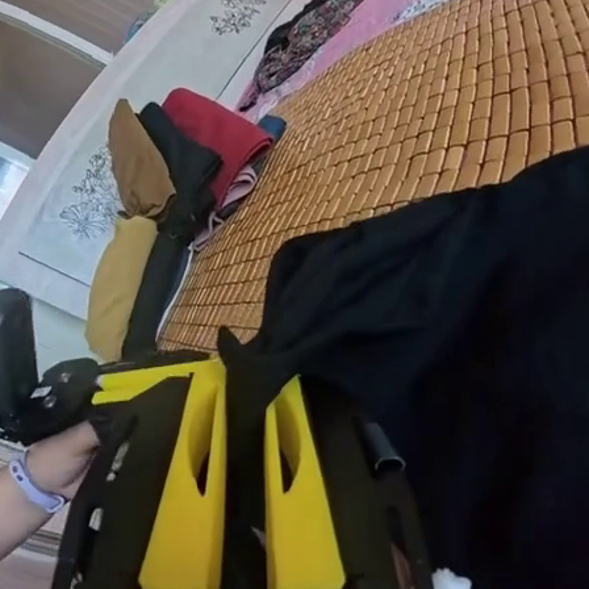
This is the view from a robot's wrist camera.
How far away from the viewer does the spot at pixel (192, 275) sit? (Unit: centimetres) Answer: 81.9
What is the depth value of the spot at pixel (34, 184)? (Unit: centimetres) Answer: 98.7
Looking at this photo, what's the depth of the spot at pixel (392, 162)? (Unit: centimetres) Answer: 44.8
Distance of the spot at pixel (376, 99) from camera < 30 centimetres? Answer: no
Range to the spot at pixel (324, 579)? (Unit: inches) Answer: 2.0
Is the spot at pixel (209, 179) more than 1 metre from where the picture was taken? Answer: no
